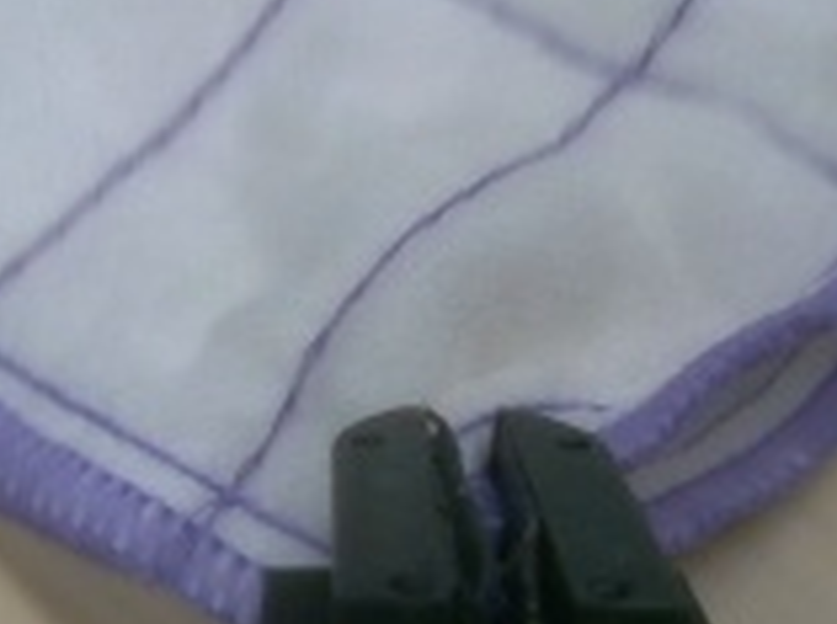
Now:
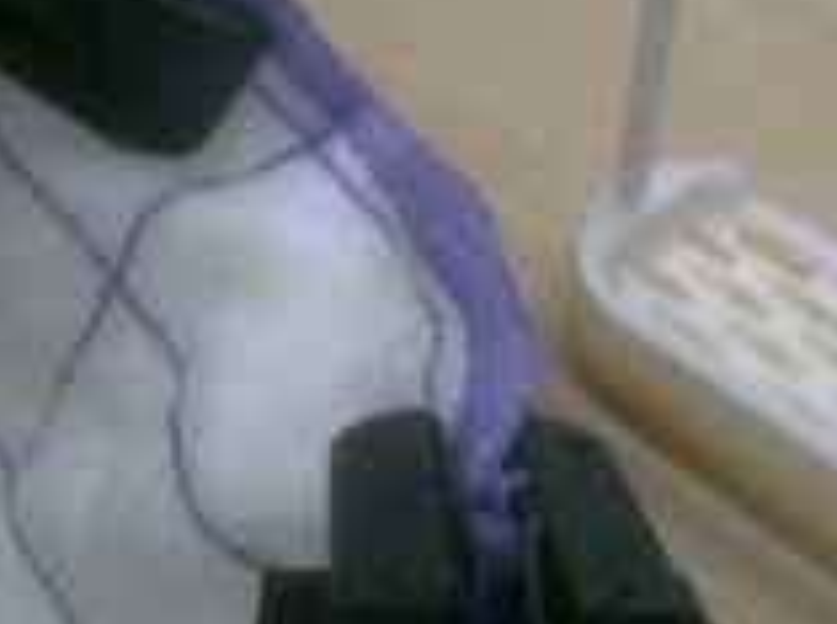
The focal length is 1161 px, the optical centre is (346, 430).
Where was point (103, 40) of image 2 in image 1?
moved
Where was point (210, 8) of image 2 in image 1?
moved
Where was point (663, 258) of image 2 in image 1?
out of view
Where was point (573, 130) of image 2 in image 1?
out of view
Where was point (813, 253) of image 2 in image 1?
out of view
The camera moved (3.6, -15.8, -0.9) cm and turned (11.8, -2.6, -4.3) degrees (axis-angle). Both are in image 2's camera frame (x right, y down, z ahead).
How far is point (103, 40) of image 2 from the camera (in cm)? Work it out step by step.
Match in image 1: it moved, so can't triangulate
Depth ≈ 12.8 cm
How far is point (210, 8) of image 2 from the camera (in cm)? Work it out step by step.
Match in image 1: it moved, so can't triangulate
Depth ≈ 12.8 cm
